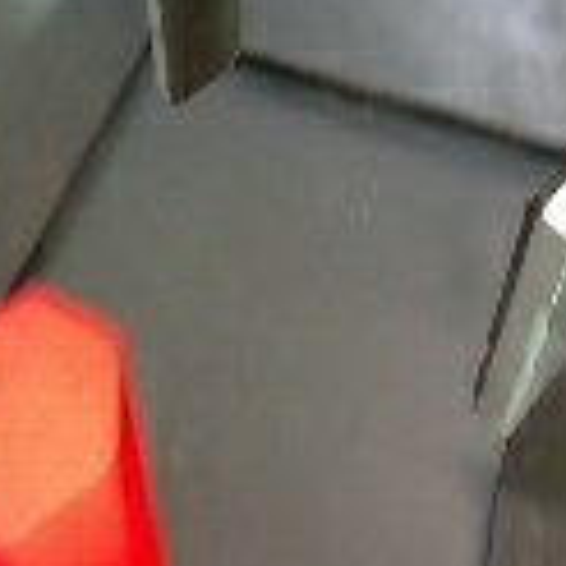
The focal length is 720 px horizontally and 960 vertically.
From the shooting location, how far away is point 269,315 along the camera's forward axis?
12.07 inches

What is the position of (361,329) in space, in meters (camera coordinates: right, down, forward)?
(0.033, 0.015, 0.304)

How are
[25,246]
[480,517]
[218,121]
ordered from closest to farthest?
[480,517]
[25,246]
[218,121]

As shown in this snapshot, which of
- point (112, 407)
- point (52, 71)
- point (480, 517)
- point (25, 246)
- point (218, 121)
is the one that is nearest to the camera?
point (112, 407)

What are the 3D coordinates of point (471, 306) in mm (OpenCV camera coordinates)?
(82, 8, 312)

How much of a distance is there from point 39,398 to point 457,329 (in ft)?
0.628

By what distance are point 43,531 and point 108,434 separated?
2.1cm

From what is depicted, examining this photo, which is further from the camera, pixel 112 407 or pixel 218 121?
pixel 218 121

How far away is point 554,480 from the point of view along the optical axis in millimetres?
256

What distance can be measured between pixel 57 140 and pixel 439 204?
17.7 cm

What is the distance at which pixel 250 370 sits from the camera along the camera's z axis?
29.2 cm

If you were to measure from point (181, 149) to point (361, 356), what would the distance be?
0.123 metres

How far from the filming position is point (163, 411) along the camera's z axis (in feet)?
0.923

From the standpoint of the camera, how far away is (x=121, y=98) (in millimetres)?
371

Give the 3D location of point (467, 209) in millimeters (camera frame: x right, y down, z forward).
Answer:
(86, -26, 340)

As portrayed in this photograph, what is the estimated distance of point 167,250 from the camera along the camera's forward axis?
32.3cm

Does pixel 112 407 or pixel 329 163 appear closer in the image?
pixel 112 407

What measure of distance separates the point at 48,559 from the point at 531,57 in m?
0.288

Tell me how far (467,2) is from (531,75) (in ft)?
0.135

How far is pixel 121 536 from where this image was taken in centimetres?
17.5

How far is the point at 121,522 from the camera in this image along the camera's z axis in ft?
0.566

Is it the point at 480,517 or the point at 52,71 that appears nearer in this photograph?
the point at 480,517

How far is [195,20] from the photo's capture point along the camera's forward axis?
14.9cm
